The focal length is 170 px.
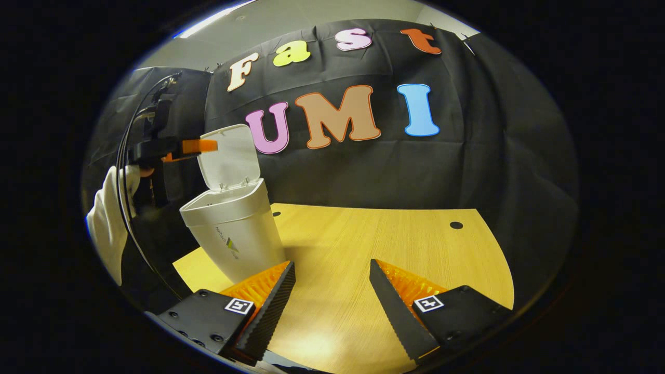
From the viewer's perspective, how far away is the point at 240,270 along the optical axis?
0.33 meters

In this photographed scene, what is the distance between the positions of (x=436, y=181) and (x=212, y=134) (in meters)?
0.85

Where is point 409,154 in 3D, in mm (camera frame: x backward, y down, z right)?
(-636, -234, 338)

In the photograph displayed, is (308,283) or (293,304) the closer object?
(293,304)

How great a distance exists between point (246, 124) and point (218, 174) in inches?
23.47

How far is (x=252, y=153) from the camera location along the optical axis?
43.3 cm

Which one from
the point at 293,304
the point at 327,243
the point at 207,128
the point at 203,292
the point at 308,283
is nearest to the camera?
the point at 203,292

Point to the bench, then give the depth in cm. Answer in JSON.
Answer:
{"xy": [395, 244], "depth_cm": 48.6}

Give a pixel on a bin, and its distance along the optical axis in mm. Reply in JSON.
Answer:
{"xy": [236, 228], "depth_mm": 287}

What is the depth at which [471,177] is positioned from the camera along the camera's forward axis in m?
0.56

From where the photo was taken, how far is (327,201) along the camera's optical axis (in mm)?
853

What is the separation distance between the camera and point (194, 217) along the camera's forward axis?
0.808 ft

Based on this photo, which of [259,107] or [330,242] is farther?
[259,107]

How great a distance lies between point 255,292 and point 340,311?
0.924ft

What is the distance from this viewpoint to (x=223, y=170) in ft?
1.39

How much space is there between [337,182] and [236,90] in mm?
960

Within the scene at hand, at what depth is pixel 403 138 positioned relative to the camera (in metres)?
0.62

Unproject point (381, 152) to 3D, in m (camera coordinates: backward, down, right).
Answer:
(-0.674, -0.244, 0.222)

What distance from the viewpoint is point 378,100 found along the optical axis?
57.9cm
